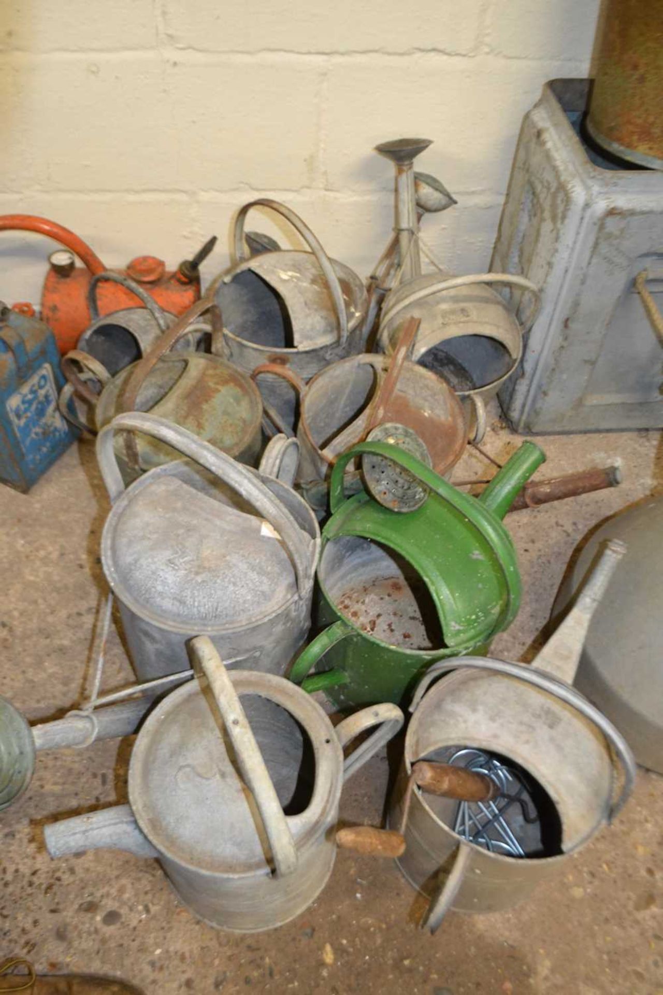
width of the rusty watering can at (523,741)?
approx. 233 mm
